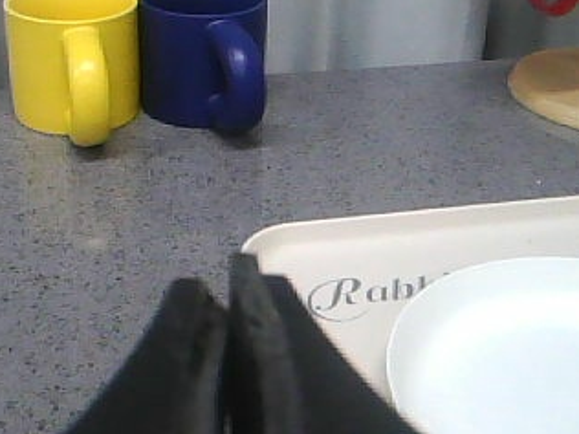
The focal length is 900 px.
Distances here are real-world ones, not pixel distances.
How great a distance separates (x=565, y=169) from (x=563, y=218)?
6.8 cm

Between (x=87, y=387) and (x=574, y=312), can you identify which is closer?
(x=87, y=387)

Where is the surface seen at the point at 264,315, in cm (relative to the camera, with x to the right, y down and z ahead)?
(-0.3, 1.2, 10.8)

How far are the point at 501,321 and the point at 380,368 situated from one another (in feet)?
0.218

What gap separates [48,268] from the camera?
456 mm

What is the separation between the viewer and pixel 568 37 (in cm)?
75.2

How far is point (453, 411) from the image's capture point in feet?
1.250

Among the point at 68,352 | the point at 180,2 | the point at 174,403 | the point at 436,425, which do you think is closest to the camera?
the point at 174,403

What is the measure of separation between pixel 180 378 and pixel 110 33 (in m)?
0.496

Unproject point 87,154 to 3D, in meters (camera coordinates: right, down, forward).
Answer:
(-0.129, -0.039, 0.565)

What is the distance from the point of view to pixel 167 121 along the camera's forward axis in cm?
61.1

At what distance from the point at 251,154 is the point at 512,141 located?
17.4 centimetres

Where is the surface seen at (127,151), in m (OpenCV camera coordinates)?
(-0.104, -0.042, 0.572)

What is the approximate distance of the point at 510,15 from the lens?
2.422ft

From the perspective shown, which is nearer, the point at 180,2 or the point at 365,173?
the point at 365,173

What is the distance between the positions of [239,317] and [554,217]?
0.431m

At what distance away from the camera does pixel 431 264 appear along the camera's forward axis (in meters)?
0.472

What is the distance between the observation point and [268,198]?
52.7 centimetres

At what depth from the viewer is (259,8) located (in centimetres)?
58.8

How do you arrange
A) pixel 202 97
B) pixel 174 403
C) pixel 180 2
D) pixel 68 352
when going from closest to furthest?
pixel 174 403 < pixel 68 352 < pixel 202 97 < pixel 180 2

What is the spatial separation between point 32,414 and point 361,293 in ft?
0.546

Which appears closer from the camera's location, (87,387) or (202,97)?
(87,387)

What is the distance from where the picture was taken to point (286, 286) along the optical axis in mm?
117
